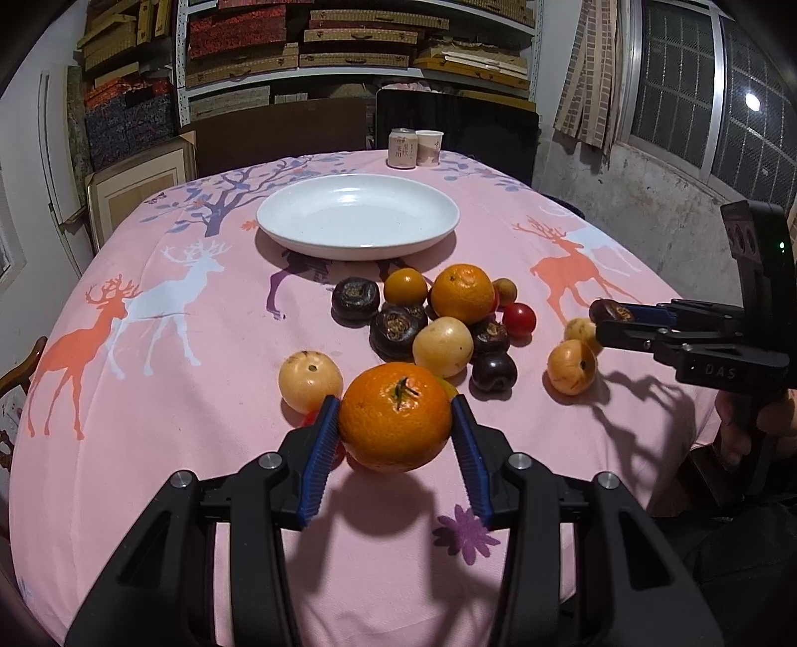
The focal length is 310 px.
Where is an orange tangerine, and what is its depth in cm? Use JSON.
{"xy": [396, 416], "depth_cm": 10.2}
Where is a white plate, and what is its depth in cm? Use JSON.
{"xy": [357, 222], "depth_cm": 38.0}
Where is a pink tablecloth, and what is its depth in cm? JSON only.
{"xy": [165, 408], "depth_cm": 17.0}
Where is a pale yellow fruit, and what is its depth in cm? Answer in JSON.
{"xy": [310, 381], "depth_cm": 17.4}
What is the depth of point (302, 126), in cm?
115.4
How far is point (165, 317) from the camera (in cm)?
23.8
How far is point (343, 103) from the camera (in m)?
1.146
